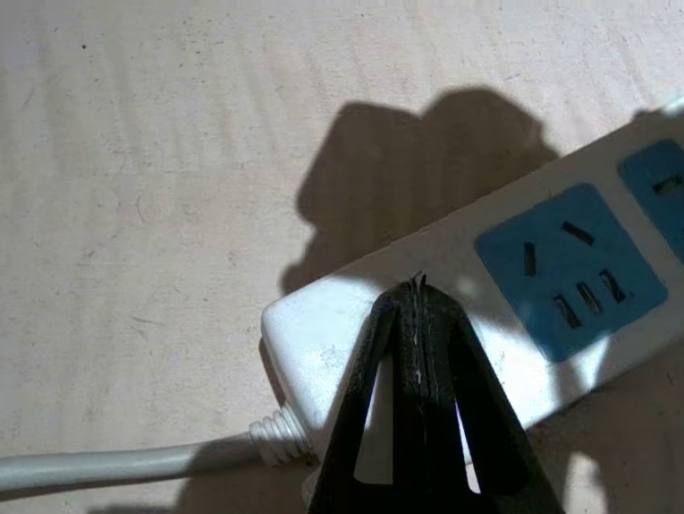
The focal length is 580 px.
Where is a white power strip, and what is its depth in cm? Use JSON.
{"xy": [312, 323], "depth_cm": 12.7}
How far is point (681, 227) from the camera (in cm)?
13.5
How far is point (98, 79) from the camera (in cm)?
15.8
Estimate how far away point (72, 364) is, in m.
0.14
